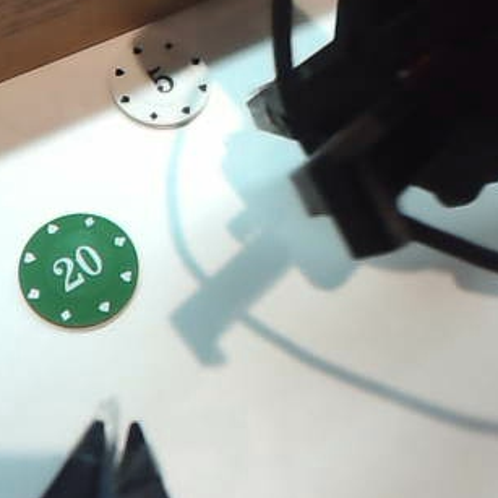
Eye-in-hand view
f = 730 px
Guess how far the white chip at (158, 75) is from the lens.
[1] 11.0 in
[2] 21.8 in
[1] 11.0 in

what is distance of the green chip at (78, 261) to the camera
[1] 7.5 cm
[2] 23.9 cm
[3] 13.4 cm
[2] 23.9 cm

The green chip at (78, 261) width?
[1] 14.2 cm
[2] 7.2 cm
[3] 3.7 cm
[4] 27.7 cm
[3] 3.7 cm

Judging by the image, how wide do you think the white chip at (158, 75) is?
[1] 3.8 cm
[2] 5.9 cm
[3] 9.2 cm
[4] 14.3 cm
[1] 3.8 cm

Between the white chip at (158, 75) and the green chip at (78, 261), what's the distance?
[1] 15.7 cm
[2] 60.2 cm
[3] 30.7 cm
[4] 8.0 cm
[4] 8.0 cm

